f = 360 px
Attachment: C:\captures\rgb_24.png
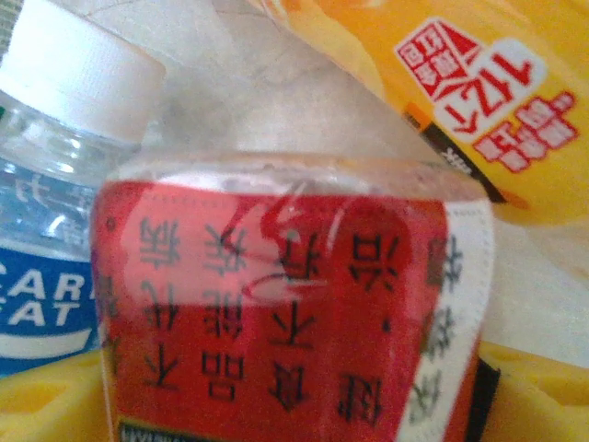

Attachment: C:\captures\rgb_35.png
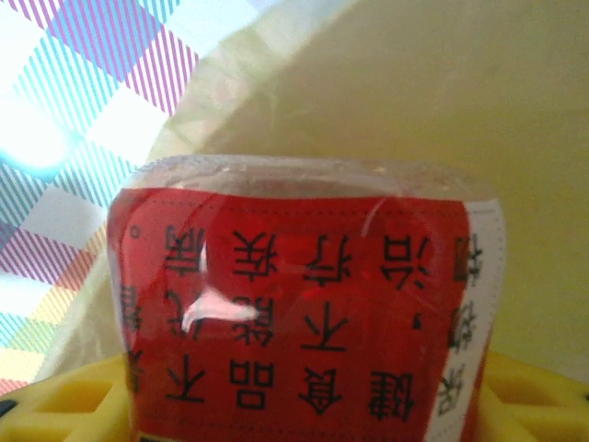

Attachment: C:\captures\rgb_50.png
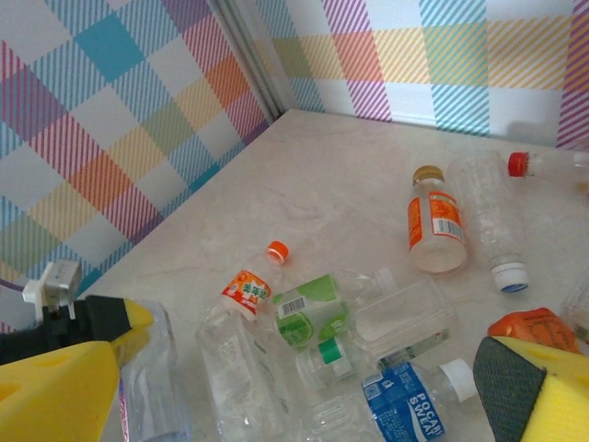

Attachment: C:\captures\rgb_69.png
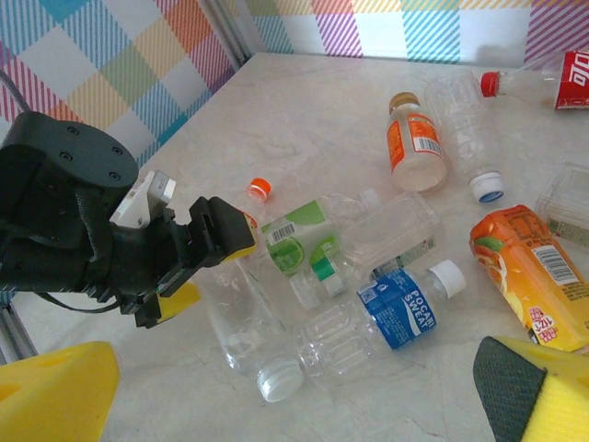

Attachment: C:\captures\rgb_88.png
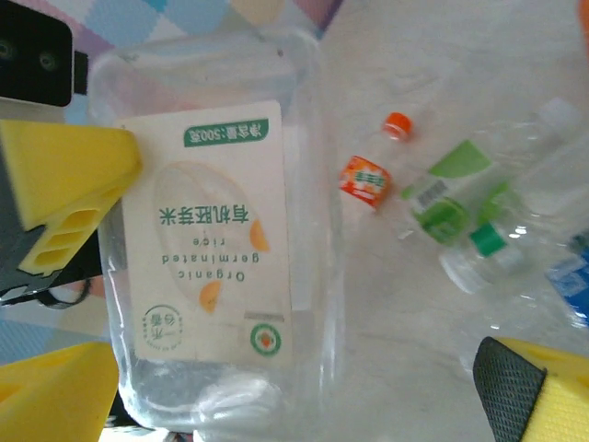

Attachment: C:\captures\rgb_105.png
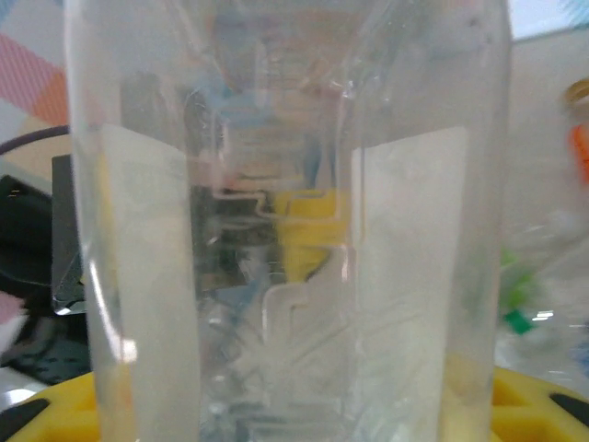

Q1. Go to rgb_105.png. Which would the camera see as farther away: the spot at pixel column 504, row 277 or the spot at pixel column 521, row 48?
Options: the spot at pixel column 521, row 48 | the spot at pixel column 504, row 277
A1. the spot at pixel column 521, row 48

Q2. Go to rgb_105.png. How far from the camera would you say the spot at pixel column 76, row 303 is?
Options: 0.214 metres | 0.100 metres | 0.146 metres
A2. 0.146 metres

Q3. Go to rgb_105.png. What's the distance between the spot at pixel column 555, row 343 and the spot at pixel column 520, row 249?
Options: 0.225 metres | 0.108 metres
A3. 0.108 metres

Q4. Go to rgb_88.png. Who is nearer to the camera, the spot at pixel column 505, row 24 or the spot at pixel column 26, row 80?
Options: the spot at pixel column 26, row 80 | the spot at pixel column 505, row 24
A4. the spot at pixel column 26, row 80

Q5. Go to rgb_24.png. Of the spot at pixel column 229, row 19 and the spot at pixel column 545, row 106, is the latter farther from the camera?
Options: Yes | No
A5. No

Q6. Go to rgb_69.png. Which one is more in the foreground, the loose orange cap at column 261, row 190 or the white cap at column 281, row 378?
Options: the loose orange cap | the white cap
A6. the white cap

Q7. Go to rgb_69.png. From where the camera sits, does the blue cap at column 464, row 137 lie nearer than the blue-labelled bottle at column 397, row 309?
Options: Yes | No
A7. No

